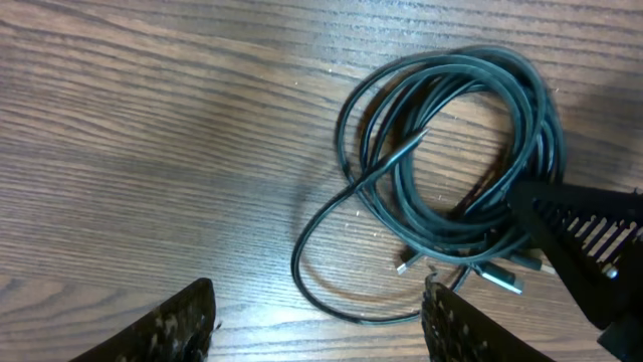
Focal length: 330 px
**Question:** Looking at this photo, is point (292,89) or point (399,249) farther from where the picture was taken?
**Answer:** Between point (292,89) and point (399,249), the object deeper in the scene is point (399,249).

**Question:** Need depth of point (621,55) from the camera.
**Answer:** In camera coordinates, point (621,55) has a depth of 18.8 centimetres.

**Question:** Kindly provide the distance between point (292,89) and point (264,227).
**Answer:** The distance of point (292,89) from point (264,227) is about 8.6 centimetres.

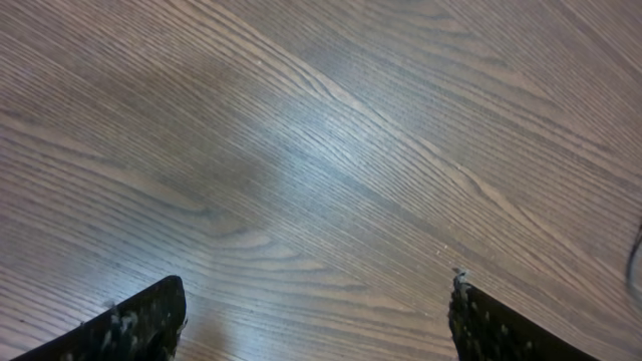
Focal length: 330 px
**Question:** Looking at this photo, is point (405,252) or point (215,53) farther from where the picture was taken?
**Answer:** Between point (405,252) and point (215,53), the object deeper in the scene is point (405,252).

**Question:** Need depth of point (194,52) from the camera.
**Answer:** In camera coordinates, point (194,52) has a depth of 28.1 centimetres.

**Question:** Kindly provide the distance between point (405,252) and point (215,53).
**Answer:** The distance of point (405,252) from point (215,53) is about 27.1 centimetres.

